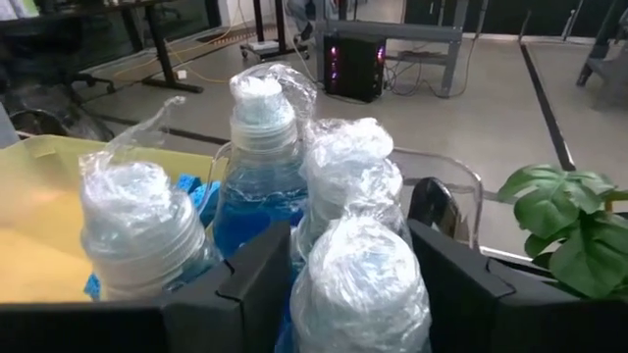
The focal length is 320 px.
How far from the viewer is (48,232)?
306mm

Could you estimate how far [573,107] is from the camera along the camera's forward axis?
2.52 metres

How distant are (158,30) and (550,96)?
3363 millimetres

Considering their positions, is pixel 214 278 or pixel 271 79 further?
pixel 271 79

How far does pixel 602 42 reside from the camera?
268.1 centimetres

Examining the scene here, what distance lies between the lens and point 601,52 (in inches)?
106.76

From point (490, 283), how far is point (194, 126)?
2502mm

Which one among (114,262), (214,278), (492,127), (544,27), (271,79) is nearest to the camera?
(214,278)

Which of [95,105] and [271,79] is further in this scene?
[95,105]

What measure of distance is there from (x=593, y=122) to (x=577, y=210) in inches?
112.96

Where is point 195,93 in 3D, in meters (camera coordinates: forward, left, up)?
(2.840, 1.114, 0.736)

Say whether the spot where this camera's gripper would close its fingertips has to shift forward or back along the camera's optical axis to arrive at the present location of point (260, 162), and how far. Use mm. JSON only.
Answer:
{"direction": "forward", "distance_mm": 39}

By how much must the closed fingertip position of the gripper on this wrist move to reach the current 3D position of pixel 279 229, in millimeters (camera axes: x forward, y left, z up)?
(-15, 23, 3)

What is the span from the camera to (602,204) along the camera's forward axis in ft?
0.51

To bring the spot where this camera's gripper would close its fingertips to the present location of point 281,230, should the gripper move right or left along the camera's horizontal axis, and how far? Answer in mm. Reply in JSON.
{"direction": "left", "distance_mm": 22}

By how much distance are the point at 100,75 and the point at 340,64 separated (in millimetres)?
2510

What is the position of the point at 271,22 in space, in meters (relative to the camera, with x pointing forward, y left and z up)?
(3.804, 0.587, 1.846)

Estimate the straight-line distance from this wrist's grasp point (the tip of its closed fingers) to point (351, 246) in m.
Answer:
0.03

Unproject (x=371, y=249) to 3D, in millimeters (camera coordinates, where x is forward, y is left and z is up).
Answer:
(75, -12, -17)

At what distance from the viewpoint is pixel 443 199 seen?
255mm

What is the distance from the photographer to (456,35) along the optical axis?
8.191ft

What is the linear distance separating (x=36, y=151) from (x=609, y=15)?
3748mm

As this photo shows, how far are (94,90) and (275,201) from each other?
11.645 feet

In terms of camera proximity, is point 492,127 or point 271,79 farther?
point 492,127

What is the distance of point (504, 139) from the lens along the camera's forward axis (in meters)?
2.13

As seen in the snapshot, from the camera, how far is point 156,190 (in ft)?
0.28

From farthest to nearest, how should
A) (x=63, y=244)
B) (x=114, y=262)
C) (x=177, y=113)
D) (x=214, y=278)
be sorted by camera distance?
(x=177, y=113) > (x=63, y=244) > (x=114, y=262) > (x=214, y=278)
